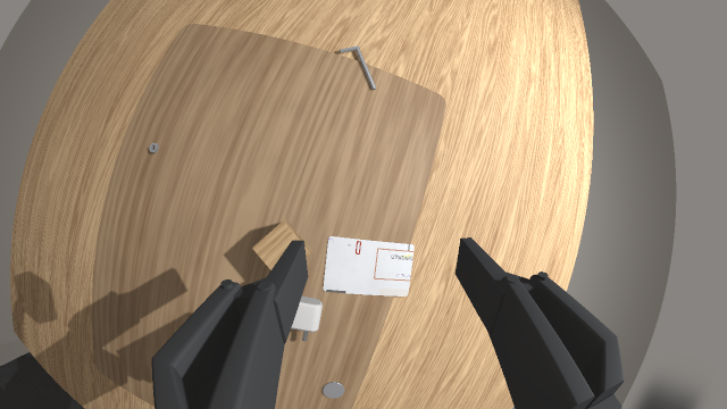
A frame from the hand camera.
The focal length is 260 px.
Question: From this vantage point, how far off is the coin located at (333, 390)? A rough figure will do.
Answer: 24cm.

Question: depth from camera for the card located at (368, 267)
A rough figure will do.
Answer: 25cm.

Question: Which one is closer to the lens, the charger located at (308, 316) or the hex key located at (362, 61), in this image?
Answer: The charger.

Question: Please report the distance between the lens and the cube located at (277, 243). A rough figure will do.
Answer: 20cm.

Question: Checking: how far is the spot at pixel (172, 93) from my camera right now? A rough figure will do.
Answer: 22cm.

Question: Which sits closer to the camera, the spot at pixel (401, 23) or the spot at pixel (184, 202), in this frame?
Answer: The spot at pixel (184, 202).

